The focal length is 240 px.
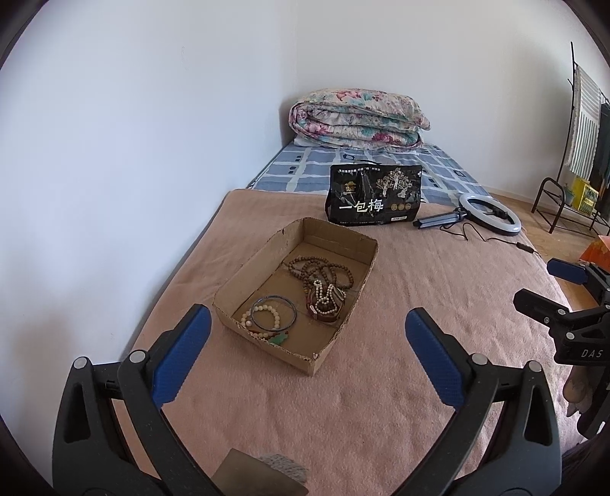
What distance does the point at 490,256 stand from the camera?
0.46 metres

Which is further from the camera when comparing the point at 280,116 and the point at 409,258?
the point at 280,116

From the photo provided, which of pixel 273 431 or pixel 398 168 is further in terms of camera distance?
pixel 398 168

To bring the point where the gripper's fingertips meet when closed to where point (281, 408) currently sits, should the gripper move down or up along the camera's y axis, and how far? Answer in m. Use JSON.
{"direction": "down", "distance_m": 0.178}

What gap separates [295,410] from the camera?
0.784 feet

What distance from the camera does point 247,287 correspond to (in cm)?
37.1

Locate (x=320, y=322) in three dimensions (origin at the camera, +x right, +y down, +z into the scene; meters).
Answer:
(0.022, 0.124, 0.342)

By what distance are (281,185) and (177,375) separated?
0.75 meters

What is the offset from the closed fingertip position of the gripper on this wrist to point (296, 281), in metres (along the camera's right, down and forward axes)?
(-0.016, 0.038, 0.282)

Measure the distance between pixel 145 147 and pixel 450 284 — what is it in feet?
2.06

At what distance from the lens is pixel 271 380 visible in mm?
272

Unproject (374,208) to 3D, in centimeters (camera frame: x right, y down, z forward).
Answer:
(16.3, -7.7, 54.1)

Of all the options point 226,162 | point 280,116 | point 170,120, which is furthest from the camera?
point 280,116

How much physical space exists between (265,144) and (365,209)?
0.61 m

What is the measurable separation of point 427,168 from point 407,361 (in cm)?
96.0

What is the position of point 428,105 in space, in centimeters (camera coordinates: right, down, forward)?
(88.0, -96.9, 131.7)

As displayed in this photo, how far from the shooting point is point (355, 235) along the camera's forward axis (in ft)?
1.42

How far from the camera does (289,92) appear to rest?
1.19 meters

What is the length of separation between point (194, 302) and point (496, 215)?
3.013 ft

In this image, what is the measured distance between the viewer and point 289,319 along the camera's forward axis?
345mm

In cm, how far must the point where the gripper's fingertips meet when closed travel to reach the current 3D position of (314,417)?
21.1

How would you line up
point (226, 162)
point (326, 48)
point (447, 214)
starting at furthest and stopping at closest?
point (326, 48) → point (226, 162) → point (447, 214)

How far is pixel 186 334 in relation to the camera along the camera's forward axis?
3.29 inches

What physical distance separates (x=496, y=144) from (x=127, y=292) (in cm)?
229.5

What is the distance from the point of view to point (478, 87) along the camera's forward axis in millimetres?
1113

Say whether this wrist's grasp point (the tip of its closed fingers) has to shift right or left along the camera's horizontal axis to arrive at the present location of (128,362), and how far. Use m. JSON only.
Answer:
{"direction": "left", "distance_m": 0.065}

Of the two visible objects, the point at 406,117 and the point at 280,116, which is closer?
the point at 406,117
